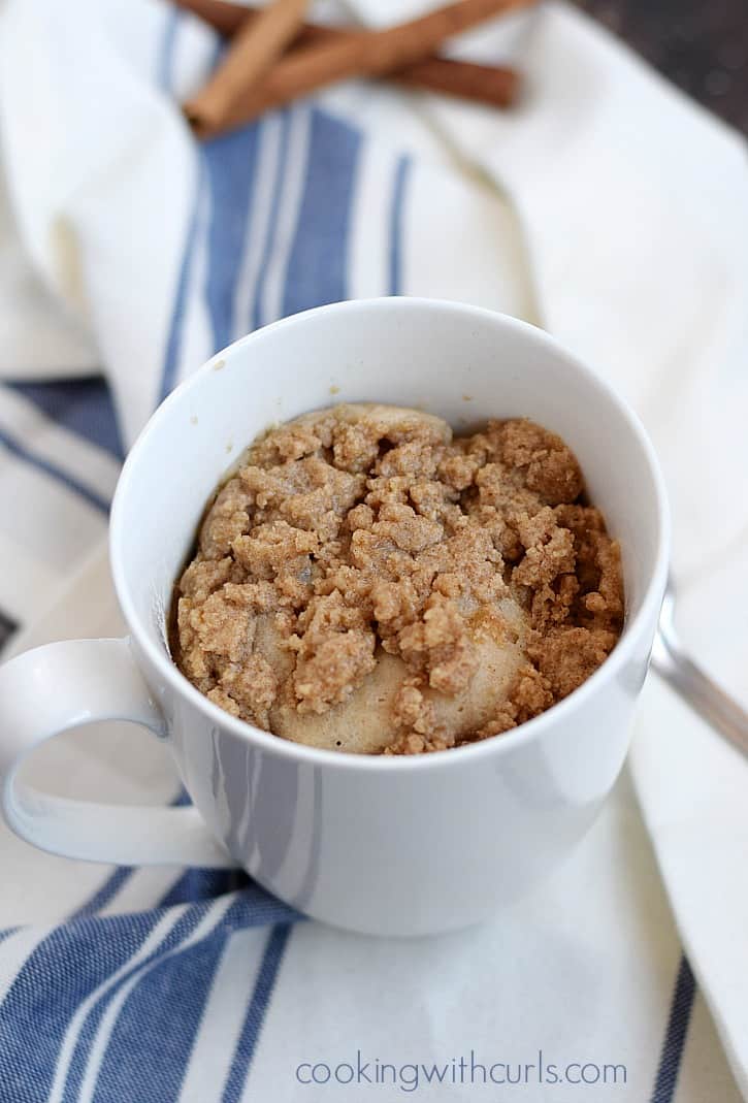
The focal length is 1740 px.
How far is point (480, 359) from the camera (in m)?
0.301
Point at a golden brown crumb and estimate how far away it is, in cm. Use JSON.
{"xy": [397, 580], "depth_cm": 28.1}
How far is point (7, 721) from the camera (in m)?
0.263
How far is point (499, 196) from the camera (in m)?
0.437
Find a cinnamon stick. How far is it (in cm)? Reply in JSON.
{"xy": [435, 73], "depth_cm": 45.8}
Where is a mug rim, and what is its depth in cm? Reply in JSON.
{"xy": [383, 759], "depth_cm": 25.2}
